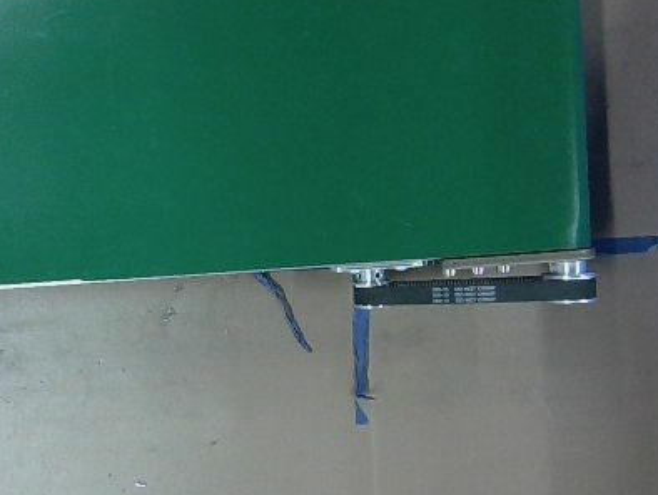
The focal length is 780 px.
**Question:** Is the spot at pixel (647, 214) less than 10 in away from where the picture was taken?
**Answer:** no

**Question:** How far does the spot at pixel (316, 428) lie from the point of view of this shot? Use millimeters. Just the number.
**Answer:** 481

